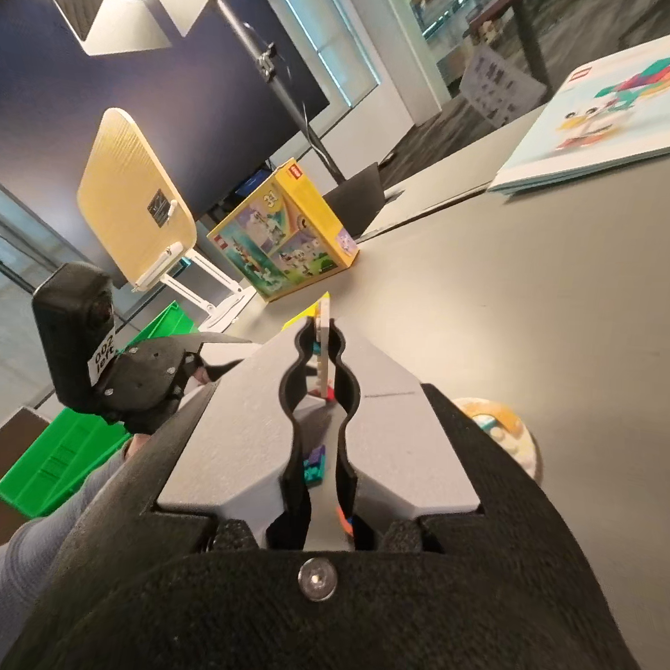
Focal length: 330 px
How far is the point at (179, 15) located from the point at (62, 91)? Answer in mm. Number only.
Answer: 1131
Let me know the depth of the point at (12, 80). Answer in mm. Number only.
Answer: 1234
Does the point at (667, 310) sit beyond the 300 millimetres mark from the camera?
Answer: Nope
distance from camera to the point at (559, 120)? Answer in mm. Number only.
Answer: 306
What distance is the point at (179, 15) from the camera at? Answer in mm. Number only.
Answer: 631
